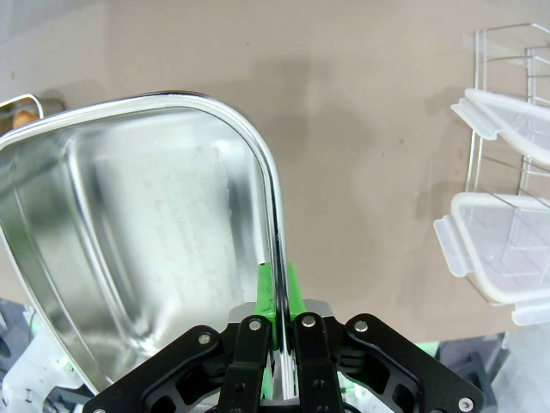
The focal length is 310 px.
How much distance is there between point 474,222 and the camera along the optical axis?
282 mm

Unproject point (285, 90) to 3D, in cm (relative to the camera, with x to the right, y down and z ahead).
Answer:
(1.1, -12.7, 31.0)

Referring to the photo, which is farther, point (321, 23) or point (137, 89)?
point (137, 89)

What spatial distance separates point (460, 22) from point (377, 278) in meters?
0.333

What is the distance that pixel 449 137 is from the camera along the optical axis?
0.315 meters

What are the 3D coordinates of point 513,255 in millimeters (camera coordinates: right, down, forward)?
(252, 45, 261)

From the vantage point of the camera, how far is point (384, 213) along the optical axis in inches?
13.82

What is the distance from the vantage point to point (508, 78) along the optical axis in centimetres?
28.1

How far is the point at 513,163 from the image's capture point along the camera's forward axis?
1.039 feet

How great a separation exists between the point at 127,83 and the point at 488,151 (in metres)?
0.436

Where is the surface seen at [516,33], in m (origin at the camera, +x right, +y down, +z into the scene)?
(0.302, -0.226, 0.258)

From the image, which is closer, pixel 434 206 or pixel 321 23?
pixel 321 23

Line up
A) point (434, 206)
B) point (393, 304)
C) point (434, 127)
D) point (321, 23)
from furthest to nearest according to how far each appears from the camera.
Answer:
point (393, 304) → point (434, 206) → point (434, 127) → point (321, 23)

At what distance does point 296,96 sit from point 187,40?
134 mm

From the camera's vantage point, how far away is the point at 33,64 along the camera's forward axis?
0.984ft

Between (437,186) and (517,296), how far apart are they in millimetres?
167

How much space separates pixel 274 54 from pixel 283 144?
3.84 inches

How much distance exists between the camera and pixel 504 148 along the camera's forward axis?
12.28 inches

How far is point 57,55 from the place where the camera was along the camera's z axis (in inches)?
11.68

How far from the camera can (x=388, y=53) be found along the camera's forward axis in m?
0.289

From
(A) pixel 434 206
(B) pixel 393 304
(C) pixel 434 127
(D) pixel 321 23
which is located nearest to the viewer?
(D) pixel 321 23

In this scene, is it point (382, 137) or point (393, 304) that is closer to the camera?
point (382, 137)

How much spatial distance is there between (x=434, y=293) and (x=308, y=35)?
363 millimetres
